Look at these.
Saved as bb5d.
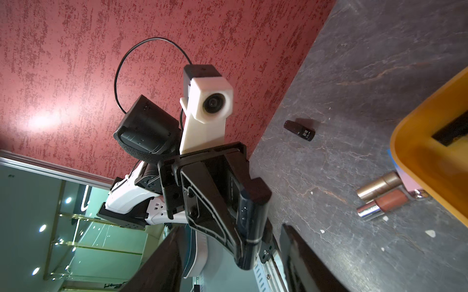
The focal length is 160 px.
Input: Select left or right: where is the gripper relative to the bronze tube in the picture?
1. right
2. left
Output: 2. left
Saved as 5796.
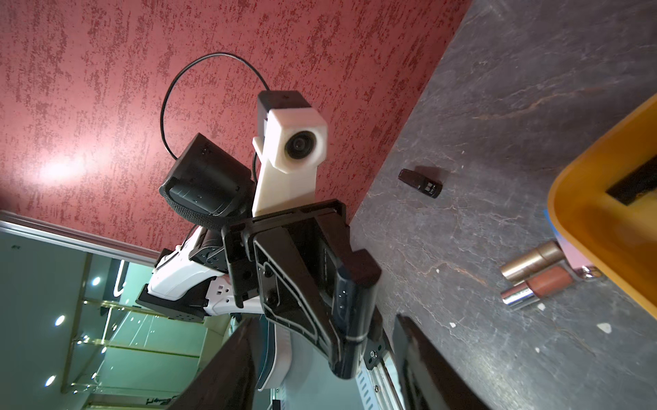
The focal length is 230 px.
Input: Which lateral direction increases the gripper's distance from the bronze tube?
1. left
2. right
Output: 1. left
